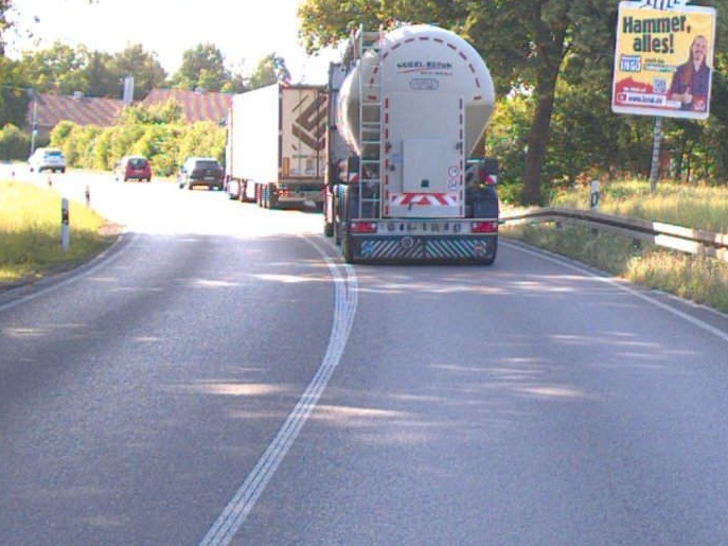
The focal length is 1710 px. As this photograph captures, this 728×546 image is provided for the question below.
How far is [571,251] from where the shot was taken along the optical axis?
1217 inches

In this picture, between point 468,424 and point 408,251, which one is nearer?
point 468,424

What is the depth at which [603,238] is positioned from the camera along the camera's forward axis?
96.0 feet

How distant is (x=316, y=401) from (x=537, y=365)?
8.96 feet

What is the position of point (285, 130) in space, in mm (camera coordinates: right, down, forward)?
(-2524, -4379, 56044)

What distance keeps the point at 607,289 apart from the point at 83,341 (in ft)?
28.3

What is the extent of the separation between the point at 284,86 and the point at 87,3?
11.5 meters

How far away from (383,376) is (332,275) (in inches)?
486

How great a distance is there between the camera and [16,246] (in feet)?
105

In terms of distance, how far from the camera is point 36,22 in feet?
132

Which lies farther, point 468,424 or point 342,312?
point 342,312

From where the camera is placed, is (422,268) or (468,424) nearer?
(468,424)

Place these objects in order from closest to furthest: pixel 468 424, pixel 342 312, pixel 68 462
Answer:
pixel 68 462, pixel 468 424, pixel 342 312

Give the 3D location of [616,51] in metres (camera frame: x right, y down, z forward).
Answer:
(6.48, -5.44, 43.60)

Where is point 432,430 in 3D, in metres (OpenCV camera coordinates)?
(0.42, 0.90, 10.34)

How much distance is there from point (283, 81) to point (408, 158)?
28761 mm

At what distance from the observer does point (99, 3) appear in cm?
4536

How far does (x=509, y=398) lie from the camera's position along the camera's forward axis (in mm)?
11658

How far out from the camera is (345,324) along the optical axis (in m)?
17.2

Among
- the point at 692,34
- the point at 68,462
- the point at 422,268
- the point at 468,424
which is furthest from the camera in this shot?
the point at 692,34

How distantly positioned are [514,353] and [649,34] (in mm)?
30094

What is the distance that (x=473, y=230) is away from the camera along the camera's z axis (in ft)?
90.9

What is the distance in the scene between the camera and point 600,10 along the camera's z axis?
44056 mm
